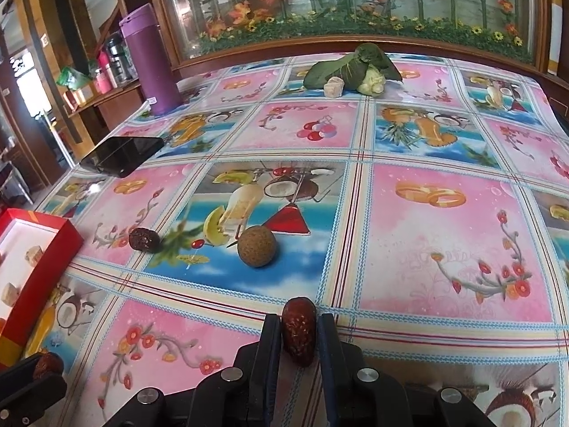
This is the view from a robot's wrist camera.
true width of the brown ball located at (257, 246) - 23 mm.
